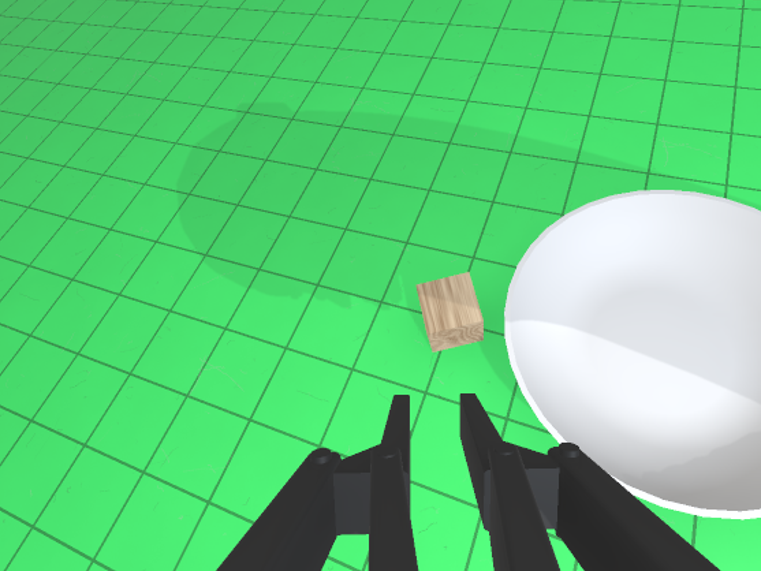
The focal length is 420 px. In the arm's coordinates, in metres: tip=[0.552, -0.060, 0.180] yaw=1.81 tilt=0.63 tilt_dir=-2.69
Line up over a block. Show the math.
Block: at (451, 312)
Going straight down, the gripper lands at: (454, 454)
Offset right in the image ≈ 0.004 m
Offset up in the image ≈ 0.072 m
Image right, in the arm's axes = (cos(yaw), sin(yaw)) = (cos(1.81), sin(1.81)) = (-0.237, 0.972)
Image up, in the arm's axes = (-sin(yaw), cos(yaw)) = (-0.972, -0.237)
Move = offset right × image right + offset up × image up = 0.004 × (-0.237, 0.972) + 0.072 × (-0.972, -0.237) = (-0.071, -0.013) m
Target = tip + move = (0.552, -0.060) + (-0.071, -0.013) = (0.481, -0.073) m
Distance to move = √((-0.071)² + (-0.013)²) = 0.072 m
Lined up before moving (within 0.02 m)? 0.072 ≥ 0.02, so no
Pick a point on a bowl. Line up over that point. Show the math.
Bowl: at (690, 351)
Going straight down, the gripper lands at: (454, 454)
Offset right in the image ≈ 0.134 m
Offset up in the image ≈ 0.049 m
Image right, in the arm's axes = (cos(yaw), sin(yaw)) = (cos(1.81), sin(1.81)) = (-0.237, 0.972)
Image up, in the arm's axes = (-sin(yaw), cos(yaw)) = (-0.972, -0.237)
Move = offset right × image right + offset up × image up = 0.134 × (-0.237, 0.972) + 0.049 × (-0.972, -0.237) = (-0.079, 0.119) m
Target = tip + move = (0.552, -0.060) + (-0.079, 0.119) = (0.473, 0.059) m
Distance to move = √((-0.079)² + 0.119²) = 0.143 m
Lined up before moving (within 0.02 m)? 0.143 ≥ 0.02, so no
